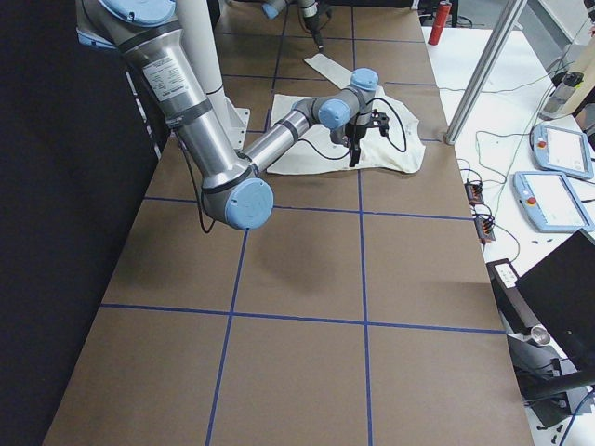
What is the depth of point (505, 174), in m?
1.484
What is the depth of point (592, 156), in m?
1.533
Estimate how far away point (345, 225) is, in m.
1.207
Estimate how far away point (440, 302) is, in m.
1.043
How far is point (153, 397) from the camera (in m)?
0.896
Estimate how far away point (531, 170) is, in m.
1.484
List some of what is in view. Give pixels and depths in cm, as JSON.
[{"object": "orange black connector box", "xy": [473, 190], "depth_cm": 138.0}, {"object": "aluminium frame post", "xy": [506, 22], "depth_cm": 103.5}, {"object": "black monitor", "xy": [561, 288], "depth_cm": 86.3}, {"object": "red cylinder bottle", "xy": [442, 14], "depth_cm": 194.8}, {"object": "white side desk", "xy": [492, 137], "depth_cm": 161.8}]
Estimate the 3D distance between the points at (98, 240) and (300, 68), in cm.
126.4
